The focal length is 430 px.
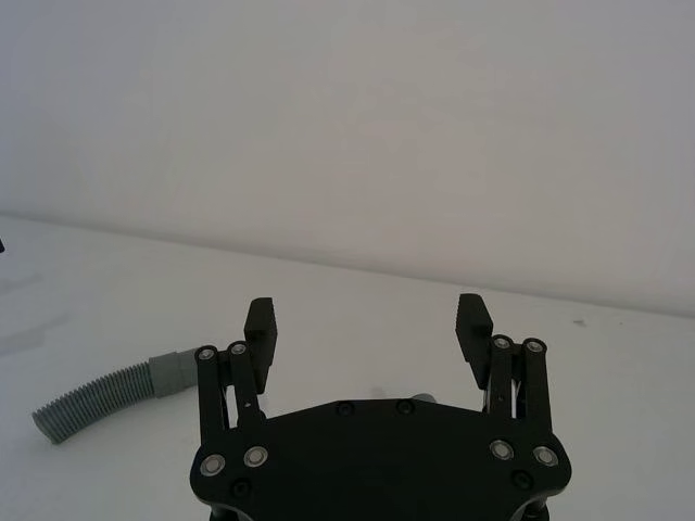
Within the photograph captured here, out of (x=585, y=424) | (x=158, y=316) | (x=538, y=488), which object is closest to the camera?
(x=538, y=488)

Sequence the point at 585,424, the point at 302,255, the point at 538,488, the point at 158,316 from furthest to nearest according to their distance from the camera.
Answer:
the point at 302,255 > the point at 158,316 > the point at 585,424 > the point at 538,488

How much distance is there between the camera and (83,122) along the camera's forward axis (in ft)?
1.421

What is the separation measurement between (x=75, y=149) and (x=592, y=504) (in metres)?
0.547

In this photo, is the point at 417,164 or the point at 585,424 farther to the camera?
the point at 417,164

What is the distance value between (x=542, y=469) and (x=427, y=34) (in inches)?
12.58

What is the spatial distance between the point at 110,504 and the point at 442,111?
0.354 m

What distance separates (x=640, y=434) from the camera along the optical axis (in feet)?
0.931

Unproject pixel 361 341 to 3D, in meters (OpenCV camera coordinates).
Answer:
(0.009, 0.067, 0.353)

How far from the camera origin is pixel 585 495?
0.247m

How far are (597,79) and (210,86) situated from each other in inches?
12.72

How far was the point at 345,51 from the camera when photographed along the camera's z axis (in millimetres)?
346

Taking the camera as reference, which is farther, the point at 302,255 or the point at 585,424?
the point at 302,255

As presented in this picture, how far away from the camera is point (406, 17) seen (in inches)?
12.74

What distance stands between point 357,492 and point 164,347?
0.942 feet

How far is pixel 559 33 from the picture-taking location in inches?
12.15

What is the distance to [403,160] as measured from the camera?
38.3 cm

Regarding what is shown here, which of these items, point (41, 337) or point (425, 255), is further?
point (425, 255)

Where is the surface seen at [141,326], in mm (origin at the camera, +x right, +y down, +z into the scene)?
(-175, 56, 357)

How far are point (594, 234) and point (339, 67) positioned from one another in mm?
268

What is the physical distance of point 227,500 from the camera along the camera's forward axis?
0.094 meters

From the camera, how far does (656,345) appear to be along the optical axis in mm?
358

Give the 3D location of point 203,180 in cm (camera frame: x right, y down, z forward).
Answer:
(-15.2, -8.3, 44.3)
